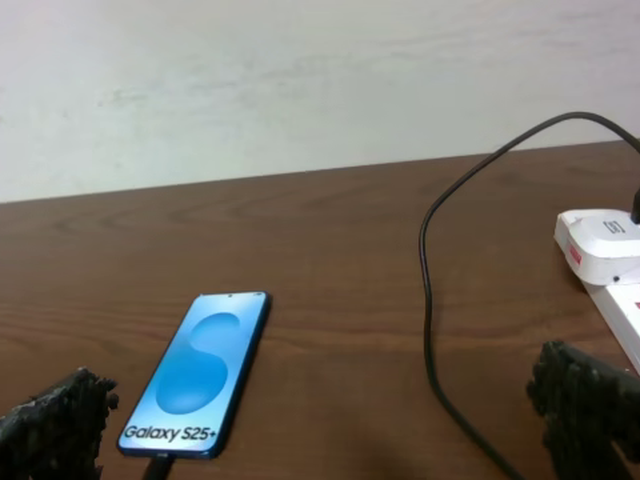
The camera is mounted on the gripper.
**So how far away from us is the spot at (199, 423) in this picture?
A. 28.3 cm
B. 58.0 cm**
A. 28.3 cm

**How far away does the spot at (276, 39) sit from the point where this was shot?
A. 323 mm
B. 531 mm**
B. 531 mm

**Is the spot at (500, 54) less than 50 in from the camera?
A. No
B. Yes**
B. Yes

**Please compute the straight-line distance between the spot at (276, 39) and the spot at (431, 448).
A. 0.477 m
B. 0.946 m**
A. 0.477 m

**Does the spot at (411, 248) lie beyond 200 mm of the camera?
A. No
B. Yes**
B. Yes

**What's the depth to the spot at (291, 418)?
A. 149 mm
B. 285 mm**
B. 285 mm

